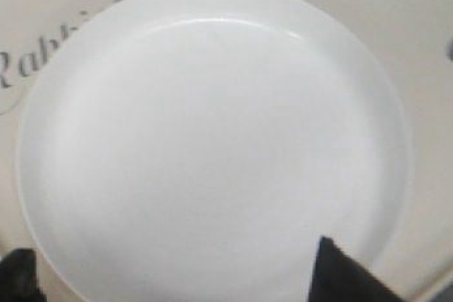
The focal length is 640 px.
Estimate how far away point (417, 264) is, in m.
0.301
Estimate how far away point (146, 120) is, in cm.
32.0
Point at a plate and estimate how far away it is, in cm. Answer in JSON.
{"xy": [213, 127], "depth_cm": 32.0}
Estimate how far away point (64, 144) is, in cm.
31.1
